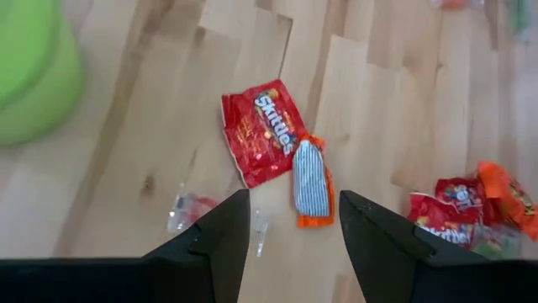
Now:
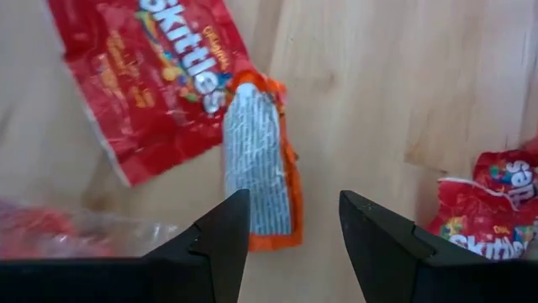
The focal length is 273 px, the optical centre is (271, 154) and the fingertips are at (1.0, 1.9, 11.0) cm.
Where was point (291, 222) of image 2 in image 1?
[328, 209]
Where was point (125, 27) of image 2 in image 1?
[249, 113]
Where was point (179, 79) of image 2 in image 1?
[272, 137]
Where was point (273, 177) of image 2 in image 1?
[320, 185]
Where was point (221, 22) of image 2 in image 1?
[291, 110]
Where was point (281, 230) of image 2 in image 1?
[323, 214]
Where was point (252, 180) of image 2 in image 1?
[309, 186]
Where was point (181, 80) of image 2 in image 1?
[273, 138]
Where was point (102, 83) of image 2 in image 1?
[238, 140]
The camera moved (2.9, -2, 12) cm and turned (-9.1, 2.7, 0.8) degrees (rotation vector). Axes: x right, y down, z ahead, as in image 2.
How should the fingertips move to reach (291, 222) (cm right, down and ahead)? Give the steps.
Match in image 1: (328, 209)
Lens distortion: small
With the camera's turn undone = (328, 209) rotated by (9.1, -2.7, -0.8) degrees = (314, 164)
Parallax in y = 164 − 222 = -58 px
Pixels from centre = 164 − 154 = 10 px
Depth = (focal length × move down − pixels from centre × move ahead) ÷ parallax = (273 × (-2) − 10 × 12) ÷ (-58) = (-546 − 120) ÷ (-58) = -666 ÷ (-58) = 11.5 cm
Right of the camera = (x − centre x) × depth ÷ focal length = (291 − 271) × 11.5 ÷ 273 = 0.8 cm
Down from the camera = (y − centre y) × depth ÷ focal length = (222 − 154) × 11.5 ÷ 273 = 2.9 cm
From the fingertips = (right, down, depth) − fingertips = (0.8, 2.9, 11.5) − (1.0, 1.9, 11.0) = (-0.2, 1.0, 0.5) cm
Would the fingertips close on that exact spot? maybe
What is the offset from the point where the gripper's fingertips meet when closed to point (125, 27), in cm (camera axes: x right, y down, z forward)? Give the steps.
Match in image 1: (249, 113)
Lens distortion: small
With the camera's turn undone = (249, 113) rotated by (9.1, -2.7, -0.8) degrees = (234, 67)
Parallax in x = 234 − 125 = 109 px
Pixels from centre = 234 − 271 = -37 px
Depth = (focal length × move right − pixels from centre × move ahead) ÷ parallax = (273 × 2.9 − (-37) × 12) ÷ 109 = (791.7 − (-444)) ÷ 109 = 1235.7 ÷ 109 = 11.3 cm
Right of the camera = (x − centre x) × depth ÷ focal length = (125 − 271) × 11.3 ÷ 273 = -6.0 cm
Down from the camera = (y − centre y) × depth ÷ focal length = (27 − 154) × 11.3 ÷ 273 = -5.3 cm
From the fingertips = (right, down, depth) − fingertips = (-6.0, -5.3, 11.3) − (1.0, 1.9, 11.0) = (-7.0, -7.2, 0.3) cm
Would the fingertips close on that exact spot? no
